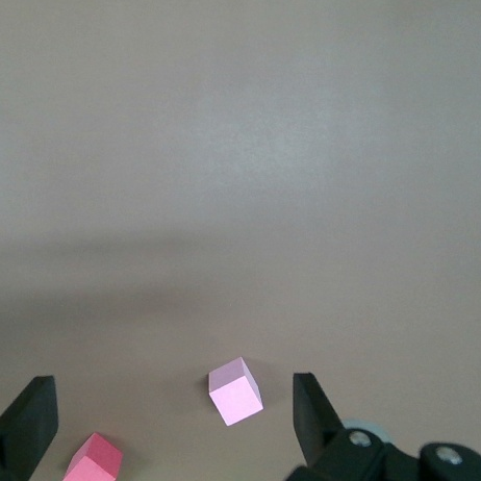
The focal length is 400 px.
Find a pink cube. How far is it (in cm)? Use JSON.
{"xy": [233, 387], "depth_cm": 58.3}
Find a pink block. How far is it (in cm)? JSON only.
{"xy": [97, 460], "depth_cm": 60.8}
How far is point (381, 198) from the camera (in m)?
0.609
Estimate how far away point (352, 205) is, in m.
0.610
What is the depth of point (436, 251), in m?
0.618
